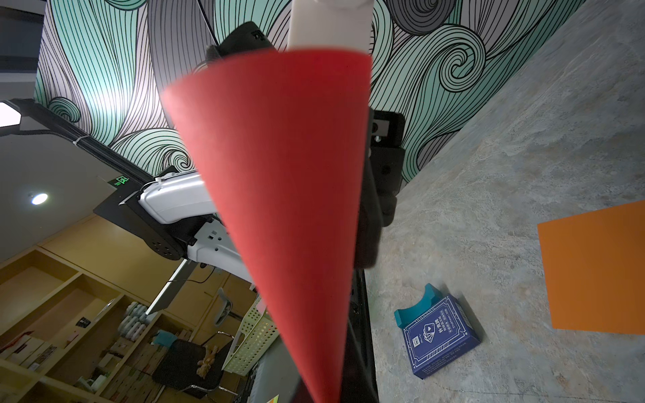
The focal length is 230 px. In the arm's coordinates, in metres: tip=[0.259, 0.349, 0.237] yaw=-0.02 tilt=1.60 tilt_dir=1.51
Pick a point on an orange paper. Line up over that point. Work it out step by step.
Orange paper: at (592, 245)
Going straight down, the gripper lands: below the picture
Offset right in the picture ≈ 0.124 m
Offset up in the picture ≈ 0.124 m
Picture right, in the arm's axes = (cos(yaw), sin(yaw)) = (cos(-0.02), sin(-0.02)) = (1.000, -0.020)
Picture up, in the arm's axes = (-sin(yaw), cos(yaw)) = (0.020, 1.000)
Move = offset right × picture right + offset up × picture up = 0.124 × (1.000, -0.020) + 0.124 × (0.020, 1.000) = (0.126, 0.122) m
New position = tip + move = (0.259, 0.349) + (0.126, 0.122) = (0.385, 0.471) m
Length of the move = √(0.126² + 0.122²) = 0.175 m
Already lined up (within 0.02 m)? 0.175 ≥ 0.02, so no
